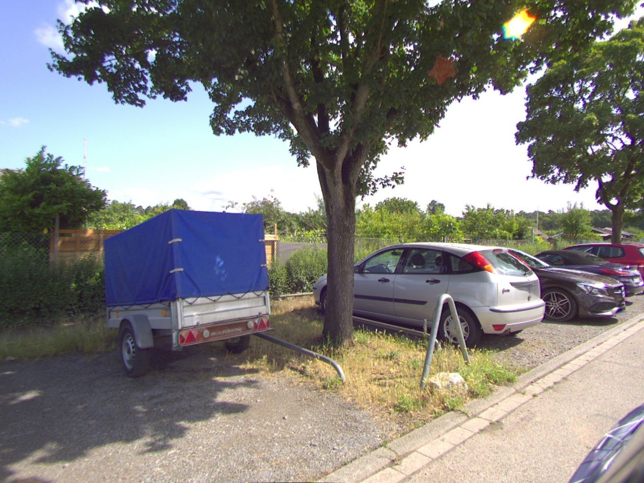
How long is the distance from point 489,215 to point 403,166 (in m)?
30.3

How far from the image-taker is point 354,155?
218 inches

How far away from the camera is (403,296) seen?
651cm

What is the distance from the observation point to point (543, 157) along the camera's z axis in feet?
48.7

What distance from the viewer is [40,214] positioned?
289 inches

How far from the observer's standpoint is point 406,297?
648cm

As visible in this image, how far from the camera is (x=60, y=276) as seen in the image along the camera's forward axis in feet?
23.3

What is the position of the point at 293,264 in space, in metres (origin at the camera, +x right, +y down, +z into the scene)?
(-0.80, 0.60, 10.90)

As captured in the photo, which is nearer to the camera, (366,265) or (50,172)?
(366,265)

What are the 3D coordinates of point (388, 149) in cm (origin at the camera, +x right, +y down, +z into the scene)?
(107, -144, 658)

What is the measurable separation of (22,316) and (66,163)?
10.6 ft

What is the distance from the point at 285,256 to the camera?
39.3 feet

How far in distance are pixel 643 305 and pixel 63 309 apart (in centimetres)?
1271

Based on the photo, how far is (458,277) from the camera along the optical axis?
586 centimetres

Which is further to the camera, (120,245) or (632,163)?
(632,163)

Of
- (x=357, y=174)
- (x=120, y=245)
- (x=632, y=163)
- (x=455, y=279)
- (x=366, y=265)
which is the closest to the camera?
(x=120, y=245)

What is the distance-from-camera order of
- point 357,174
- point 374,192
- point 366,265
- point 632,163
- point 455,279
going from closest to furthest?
point 357,174, point 455,279, point 374,192, point 366,265, point 632,163

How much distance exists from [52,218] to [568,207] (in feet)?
150

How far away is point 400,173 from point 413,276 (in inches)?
64.8

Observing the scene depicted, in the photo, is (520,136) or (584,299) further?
(520,136)

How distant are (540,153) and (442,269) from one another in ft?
37.4

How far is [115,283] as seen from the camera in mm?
4937

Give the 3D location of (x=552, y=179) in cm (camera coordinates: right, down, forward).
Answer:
(905, -234, 1631)
